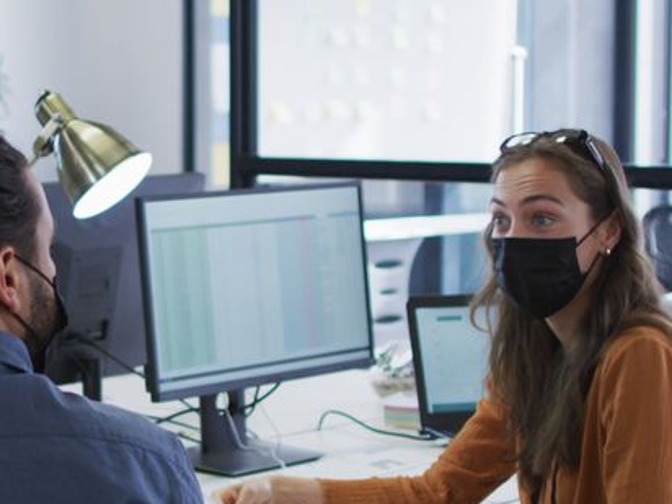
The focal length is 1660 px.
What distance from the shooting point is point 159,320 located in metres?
2.53

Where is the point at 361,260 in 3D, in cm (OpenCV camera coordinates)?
(4, 1, 283)

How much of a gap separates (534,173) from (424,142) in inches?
126

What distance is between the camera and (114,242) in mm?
2894

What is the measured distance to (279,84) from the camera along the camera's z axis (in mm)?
4919

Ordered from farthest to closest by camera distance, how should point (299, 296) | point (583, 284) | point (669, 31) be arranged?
point (669, 31), point (299, 296), point (583, 284)

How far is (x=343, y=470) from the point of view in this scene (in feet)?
8.73

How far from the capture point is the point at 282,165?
4.60 metres

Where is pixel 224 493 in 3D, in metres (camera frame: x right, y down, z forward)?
(-0.15, 0.33, 2.27)

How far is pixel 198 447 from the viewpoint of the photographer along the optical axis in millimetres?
2775

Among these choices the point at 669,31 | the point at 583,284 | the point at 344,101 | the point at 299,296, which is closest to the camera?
the point at 583,284

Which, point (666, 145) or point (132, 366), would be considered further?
point (666, 145)

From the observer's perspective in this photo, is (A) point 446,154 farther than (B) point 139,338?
Yes

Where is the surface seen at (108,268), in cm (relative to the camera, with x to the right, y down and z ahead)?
(-40, 3, 289)

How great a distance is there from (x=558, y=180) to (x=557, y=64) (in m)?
4.20

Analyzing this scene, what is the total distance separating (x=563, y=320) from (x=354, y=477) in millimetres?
562

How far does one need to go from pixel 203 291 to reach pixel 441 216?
2978 mm

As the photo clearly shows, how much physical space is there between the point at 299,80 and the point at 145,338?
254 centimetres

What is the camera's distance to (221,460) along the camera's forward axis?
2.65 metres

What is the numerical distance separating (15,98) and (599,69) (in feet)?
7.86

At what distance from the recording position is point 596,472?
2.09 meters

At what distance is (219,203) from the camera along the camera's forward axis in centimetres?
261
